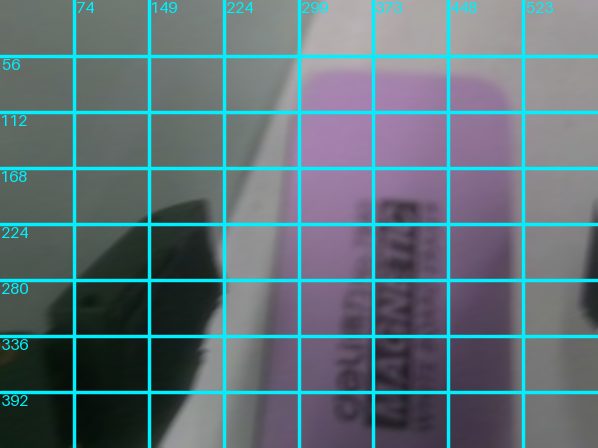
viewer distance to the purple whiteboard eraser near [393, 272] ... 109 mm
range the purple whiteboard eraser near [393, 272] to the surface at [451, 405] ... 28 mm
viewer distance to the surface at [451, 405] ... 102 mm
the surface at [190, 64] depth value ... 121 mm
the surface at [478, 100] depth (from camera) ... 117 mm
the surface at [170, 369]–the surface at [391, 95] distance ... 76 mm
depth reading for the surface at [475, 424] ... 101 mm
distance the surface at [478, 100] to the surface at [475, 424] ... 70 mm
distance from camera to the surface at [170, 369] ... 78 mm
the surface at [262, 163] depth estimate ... 148 mm
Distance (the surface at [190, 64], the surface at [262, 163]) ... 36 mm
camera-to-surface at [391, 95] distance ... 119 mm
